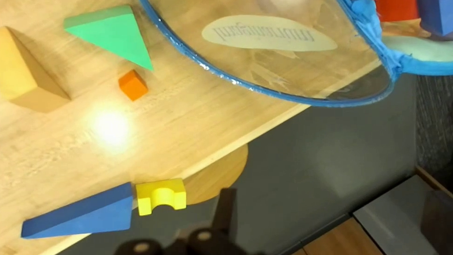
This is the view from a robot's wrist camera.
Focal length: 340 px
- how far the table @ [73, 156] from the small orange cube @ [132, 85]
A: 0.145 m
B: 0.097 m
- A: 0.145 m
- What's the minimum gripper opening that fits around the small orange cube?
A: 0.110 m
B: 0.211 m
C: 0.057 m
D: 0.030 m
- D: 0.030 m
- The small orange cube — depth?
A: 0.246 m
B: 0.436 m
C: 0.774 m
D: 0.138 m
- B: 0.436 m
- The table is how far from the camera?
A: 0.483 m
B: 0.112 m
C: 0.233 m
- A: 0.483 m
